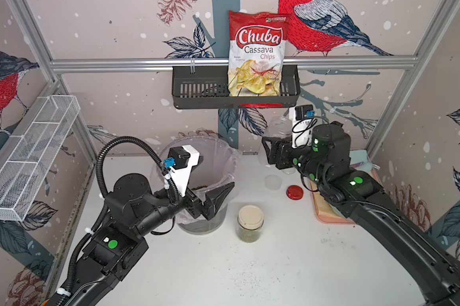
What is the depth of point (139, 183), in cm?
47.3
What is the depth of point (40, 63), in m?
0.930
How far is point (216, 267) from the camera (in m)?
0.918
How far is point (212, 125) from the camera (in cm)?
119.0
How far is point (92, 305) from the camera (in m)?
0.455
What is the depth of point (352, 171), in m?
0.577
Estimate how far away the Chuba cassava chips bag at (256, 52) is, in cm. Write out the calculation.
Edges: (227, 52), (285, 52)
Physical size: about 17.7 cm
Apparent size = 285 - 227 = 58 px
Focal length: about 290 px
Distance = focal length * physical size / apparent size = 290 * 17.7 / 58 = 88.5 cm
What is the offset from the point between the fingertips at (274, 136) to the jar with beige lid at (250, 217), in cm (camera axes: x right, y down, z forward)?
-4.1, 23.2, 16.4
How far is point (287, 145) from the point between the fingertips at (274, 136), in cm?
10.8
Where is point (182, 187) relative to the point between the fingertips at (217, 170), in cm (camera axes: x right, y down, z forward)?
-6.5, 3.2, -8.0
